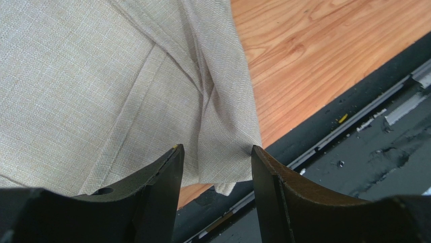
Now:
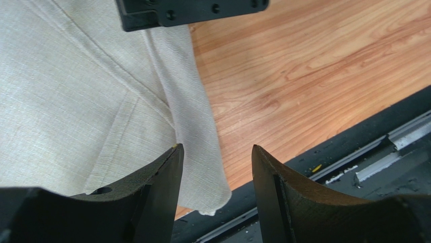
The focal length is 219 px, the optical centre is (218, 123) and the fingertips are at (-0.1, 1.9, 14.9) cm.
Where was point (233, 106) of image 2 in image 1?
[258, 54]
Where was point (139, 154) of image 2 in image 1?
[162, 120]
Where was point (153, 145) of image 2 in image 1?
[177, 112]
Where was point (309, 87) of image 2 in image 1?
[334, 27]
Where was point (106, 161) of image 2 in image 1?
[125, 125]
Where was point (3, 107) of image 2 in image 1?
out of view
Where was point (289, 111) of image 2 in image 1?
[315, 56]
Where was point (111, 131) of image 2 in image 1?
[133, 91]
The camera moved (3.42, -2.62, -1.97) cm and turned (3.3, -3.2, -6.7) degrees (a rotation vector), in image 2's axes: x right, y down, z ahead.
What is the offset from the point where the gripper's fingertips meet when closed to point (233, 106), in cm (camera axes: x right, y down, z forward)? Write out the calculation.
In image 1: (258, 54)
Lens distortion: small
With the camera's turn undone = (258, 54) rotated by (-3.3, 3.2, 6.7) degrees = (277, 73)
Shift in x = 277 - 233 = 44 px
Pixels from centre = 277 - 218 = 59 px
Depth = (focal length * move right - pixels from centre * move ahead) / shift = (219 * 3.42 - 59 * (-1.97)) / 44 = (748.98 - (-116.23)) / 44 = 865.21 / 44 = 19.7 cm
Right of the camera = (x - centre x) * depth / focal length = (233 - 218) * 19.7 / 219 = 1.3 cm
Down from the camera = (y - centre y) * depth / focal length = (106 - 123) * 19.7 / 219 = -1.5 cm
From the fingertips = (right, down, depth) - fingertips = (1.3, -1.5, 19.7) - (-0.1, 1.9, 14.9) = (1.4, -3.4, 4.8) cm
Would closing now pinch that exact spot? no
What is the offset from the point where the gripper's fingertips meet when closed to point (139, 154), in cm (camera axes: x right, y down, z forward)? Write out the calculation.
In image 1: (162, 120)
Lens distortion: small
With the camera's turn undone = (162, 120) rotated by (-3.3, 3.2, 6.7) degrees = (175, 127)
Shift in x = 175 - 139 = 36 px
Pixels from centre = 175 - 218 = -43 px
Depth = (focal length * move right - pixels from centre * move ahead) / shift = (219 * 3.42 - (-43) * (-1.97)) / 36 = (748.98 - 84.71) / 36 = 664.27 / 36 = 18.5 cm
Right of the camera = (x - centre x) * depth / focal length = (139 - 218) * 18.5 / 219 = -6.7 cm
Down from the camera = (y - centre y) * depth / focal length = (154 - 123) * 18.5 / 219 = 2.6 cm
From the fingertips = (right, down, depth) - fingertips = (-6.7, 2.6, 18.5) - (-0.1, 1.9, 14.9) = (-6.6, 0.7, 3.6) cm
Would closing now pinch that exact spot? no
